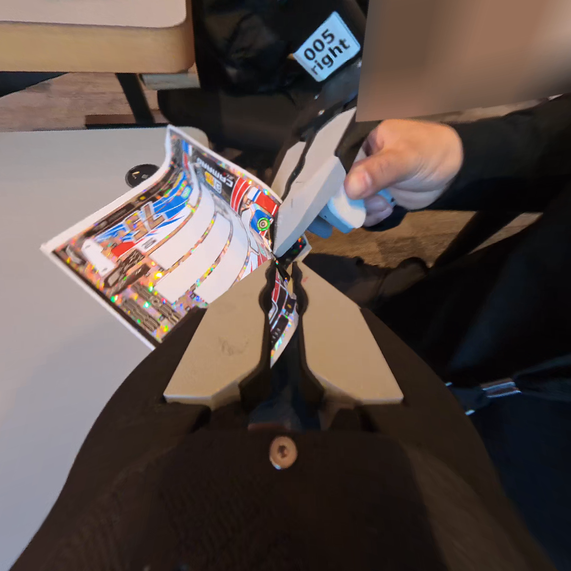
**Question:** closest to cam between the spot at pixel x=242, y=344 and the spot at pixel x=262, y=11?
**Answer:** The nearer one is the spot at pixel x=242, y=344.

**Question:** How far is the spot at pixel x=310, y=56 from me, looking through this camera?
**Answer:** Somewhere near 0.176 metres.

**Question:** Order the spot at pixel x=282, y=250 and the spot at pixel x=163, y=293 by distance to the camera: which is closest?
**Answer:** The spot at pixel x=282, y=250.

